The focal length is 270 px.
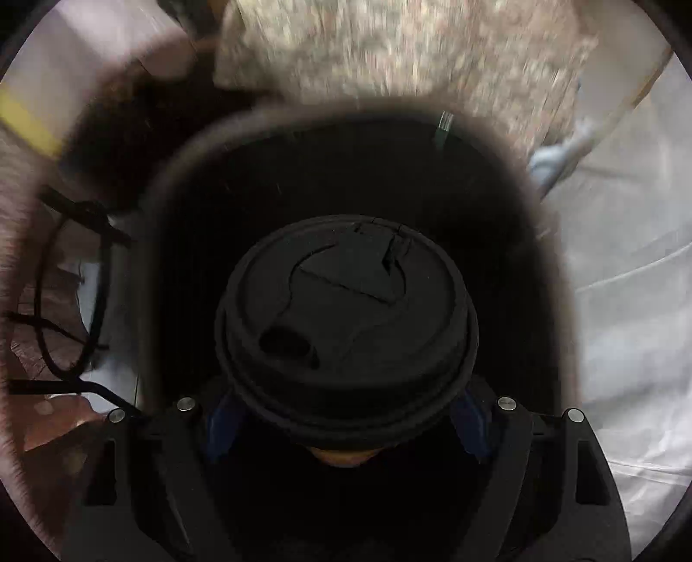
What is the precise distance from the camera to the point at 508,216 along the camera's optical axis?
0.378 feet

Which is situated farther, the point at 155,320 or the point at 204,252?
the point at 204,252

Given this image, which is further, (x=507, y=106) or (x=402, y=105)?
(x=507, y=106)

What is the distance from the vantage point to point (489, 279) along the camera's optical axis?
0.485 feet

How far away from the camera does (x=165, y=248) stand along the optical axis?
11.9 cm

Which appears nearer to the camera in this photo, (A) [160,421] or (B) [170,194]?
(A) [160,421]

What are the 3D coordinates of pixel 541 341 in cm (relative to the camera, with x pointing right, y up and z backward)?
(9.4, -2.9, -10.0)

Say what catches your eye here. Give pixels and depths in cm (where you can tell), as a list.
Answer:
- black lid (346, 320)
- dark bin (181, 181): 11.7 cm

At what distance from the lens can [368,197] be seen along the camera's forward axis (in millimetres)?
179

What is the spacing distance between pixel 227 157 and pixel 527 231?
0.159 m

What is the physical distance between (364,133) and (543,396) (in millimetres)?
167

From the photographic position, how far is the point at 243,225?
0.544ft

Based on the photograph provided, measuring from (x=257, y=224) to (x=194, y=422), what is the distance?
137 millimetres

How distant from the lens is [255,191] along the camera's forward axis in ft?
0.506

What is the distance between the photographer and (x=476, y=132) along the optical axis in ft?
0.368

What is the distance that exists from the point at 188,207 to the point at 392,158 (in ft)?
0.403

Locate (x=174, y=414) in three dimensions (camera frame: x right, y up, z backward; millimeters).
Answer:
(-57, -44, -67)

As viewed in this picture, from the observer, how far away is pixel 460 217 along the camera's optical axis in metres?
0.156
